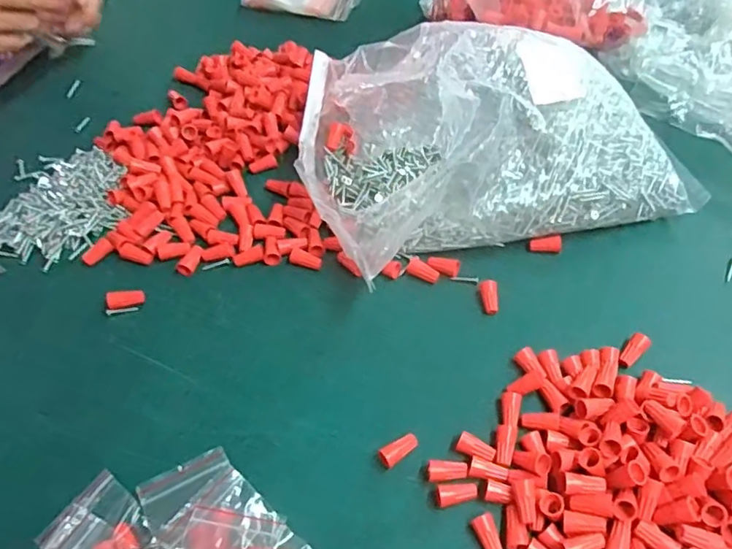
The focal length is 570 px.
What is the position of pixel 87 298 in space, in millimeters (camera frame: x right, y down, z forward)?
(-197, 18, 430)

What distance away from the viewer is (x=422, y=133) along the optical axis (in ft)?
1.149

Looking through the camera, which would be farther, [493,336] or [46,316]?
[46,316]

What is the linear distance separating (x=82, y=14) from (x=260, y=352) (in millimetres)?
385

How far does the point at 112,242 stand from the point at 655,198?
0.399 metres

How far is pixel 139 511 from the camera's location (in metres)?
0.328

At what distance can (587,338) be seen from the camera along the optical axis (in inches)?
14.05

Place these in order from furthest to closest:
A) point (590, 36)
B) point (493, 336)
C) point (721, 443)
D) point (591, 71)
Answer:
point (590, 36)
point (591, 71)
point (493, 336)
point (721, 443)

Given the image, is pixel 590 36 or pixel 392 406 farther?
pixel 590 36

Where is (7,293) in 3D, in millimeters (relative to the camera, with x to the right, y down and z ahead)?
(-257, 15, 441)

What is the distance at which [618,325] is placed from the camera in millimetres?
359

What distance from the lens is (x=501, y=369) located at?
13.95 inches

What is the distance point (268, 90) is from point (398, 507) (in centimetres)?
36.3

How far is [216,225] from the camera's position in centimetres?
45.2

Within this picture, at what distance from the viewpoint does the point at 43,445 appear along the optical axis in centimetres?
37.0

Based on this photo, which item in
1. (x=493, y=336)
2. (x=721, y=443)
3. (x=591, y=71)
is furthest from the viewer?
(x=591, y=71)

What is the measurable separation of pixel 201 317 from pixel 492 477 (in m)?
0.226

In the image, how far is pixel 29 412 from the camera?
15.04 inches

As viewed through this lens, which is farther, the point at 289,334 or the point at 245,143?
the point at 245,143

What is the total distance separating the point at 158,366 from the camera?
0.393 m

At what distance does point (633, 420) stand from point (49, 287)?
1.352 feet

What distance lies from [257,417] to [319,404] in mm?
39

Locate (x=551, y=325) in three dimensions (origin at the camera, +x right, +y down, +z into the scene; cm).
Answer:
(12.4, 3.4, 36.6)
